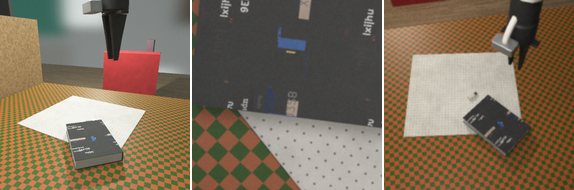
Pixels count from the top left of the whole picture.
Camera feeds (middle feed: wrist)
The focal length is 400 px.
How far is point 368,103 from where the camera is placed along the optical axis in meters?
0.32

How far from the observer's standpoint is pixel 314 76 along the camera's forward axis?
321 millimetres

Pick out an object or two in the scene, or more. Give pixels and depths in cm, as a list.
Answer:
- book (308, 40): 31.8 cm

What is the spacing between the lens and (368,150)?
353mm

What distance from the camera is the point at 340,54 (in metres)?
0.32

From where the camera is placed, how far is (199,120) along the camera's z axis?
0.36m

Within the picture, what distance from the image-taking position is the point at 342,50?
12.49 inches

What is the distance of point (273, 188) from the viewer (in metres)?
0.36
